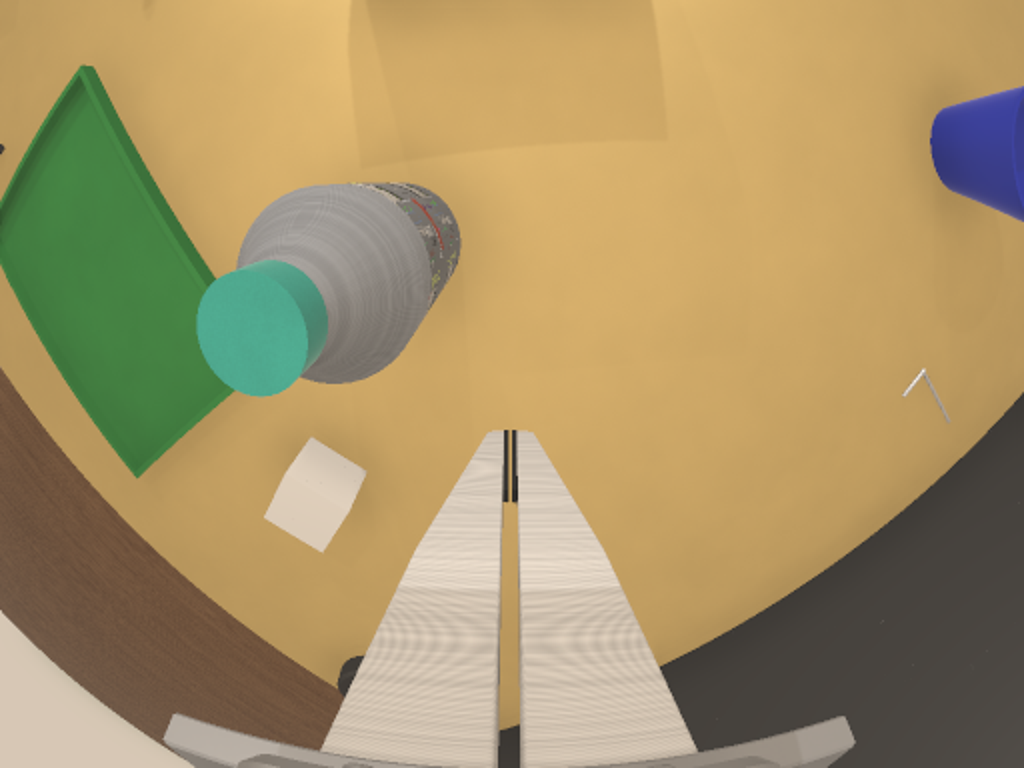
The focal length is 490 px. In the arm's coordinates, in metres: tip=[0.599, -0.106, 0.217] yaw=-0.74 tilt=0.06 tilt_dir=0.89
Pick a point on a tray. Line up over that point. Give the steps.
Tray: pixel (109, 277)
Where the gripper would land: (512, 316)
Offset right in the picture ≈ -0.267 m
Offset up in the picture ≈ 0.037 m
Picture right, in the arm's axes = (cos(yaw), sin(yaw)) = (cos(-0.74), sin(-0.74)) = (0.738, -0.674)
Picture up, in the arm's axes = (-sin(yaw), cos(yaw)) = (0.674, 0.738)
Move = offset right × picture right + offset up × picture up = -0.267 × (0.738, -0.674) + 0.037 × (0.674, 0.738) = (-0.172, 0.207) m
Goal = tip + move = (0.599, -0.106) + (-0.172, 0.207) = (0.427, 0.101) m
Length of the move = √((-0.172)² + 0.207²) = 0.269 m
Lined up before the move (within 0.02 m)? 0.269 ≥ 0.02, so no
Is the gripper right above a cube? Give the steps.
Cube: pixel (315, 495)
Where the gripper would land: (512, 316)
Offset right in the picture ≈ -0.110 m
Offset up in the picture ≈ -0.089 m
Picture right, in the arm's axes = (cos(yaw), sin(yaw)) = (cos(-0.74), sin(-0.74)) = (0.738, -0.674)
Picture up, in the arm's axes = (-sin(yaw), cos(yaw)) = (0.674, 0.738)
Move = offset right × picture right + offset up × picture up = -0.110 × (0.738, -0.674) + (-0.089) × (0.674, 0.738) = (-0.141, 0.008) m
Goal = tip + move = (0.599, -0.106) + (-0.141, 0.008) = (0.458, -0.098) m
Length of the move = √((-0.141)² + 0.008²) = 0.141 m
Lined up (within 0.02 m)? 0.141 ≥ 0.02, so no
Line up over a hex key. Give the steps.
Hex key: pixel (913, 385)
Where the gripper would land: (512, 316)
Offset right in the picture ≈ 0.290 m
Offset up in the picture ≈ -0.036 m
Picture right, in the arm's axes = (cos(yaw), sin(yaw)) = (cos(-0.74), sin(-0.74)) = (0.738, -0.674)
Picture up, in the arm's axes = (-sin(yaw), cos(yaw)) = (0.674, 0.738)
Move = offset right × picture right + offset up × picture up = 0.290 × (0.738, -0.674) + (-0.036) × (0.674, 0.738) = (0.190, -0.222) m
Goal = tip + move = (0.599, -0.106) + (0.190, -0.222) = (0.789, -0.328) m
Length of the move = √(0.190² + (-0.222)²) = 0.292 m
Lined up before the move (within 0.02 m)? 0.292 ≥ 0.02, so no
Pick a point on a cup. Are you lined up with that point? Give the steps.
Cup: pixel (983, 151)
Where the gripper would land: (512, 316)
Offset right in the picture ≈ 0.261 m
Offset up in the picture ≈ 0.128 m
Picture right, in the arm's axes = (cos(yaw), sin(yaw)) = (cos(-0.74), sin(-0.74)) = (0.738, -0.674)
Picture up, in the arm's axes = (-sin(yaw), cos(yaw)) = (0.674, 0.738)
Move = offset right × picture right + offset up × picture up = 0.261 × (0.738, -0.674) + 0.128 × (0.674, 0.738) = (0.279, -0.081) m
Goal = tip + move = (0.599, -0.106) + (0.279, -0.081) = (0.878, -0.187) m
Length of the move = √(0.279² + (-0.081)²) = 0.291 m
Lined up (within 0.02 m)? 0.291 ≥ 0.02, so no
